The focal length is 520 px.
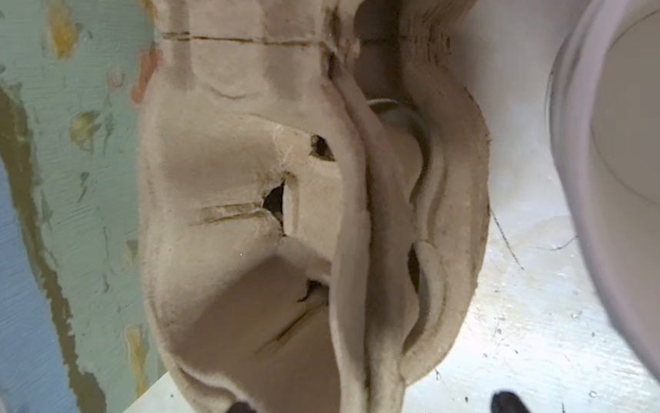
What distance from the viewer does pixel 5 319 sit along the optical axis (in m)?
0.194

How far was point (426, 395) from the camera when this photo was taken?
30.5 cm

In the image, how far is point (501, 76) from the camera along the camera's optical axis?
0.828 feet

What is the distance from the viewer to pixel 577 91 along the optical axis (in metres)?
0.069

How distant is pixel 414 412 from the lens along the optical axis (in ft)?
1.019

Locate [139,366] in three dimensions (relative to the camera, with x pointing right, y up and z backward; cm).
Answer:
(-8.4, -6.5, -25.3)

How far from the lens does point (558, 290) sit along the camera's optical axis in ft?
0.872

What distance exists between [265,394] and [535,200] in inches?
6.81

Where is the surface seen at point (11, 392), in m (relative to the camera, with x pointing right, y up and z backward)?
(-0.107, -0.057, -0.196)

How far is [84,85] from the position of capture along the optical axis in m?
0.219

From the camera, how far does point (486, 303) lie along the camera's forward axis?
0.281 m

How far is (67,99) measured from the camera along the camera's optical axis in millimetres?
214

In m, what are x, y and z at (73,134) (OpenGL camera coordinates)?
(-0.103, 0.029, -0.218)

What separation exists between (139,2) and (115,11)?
0.047ft
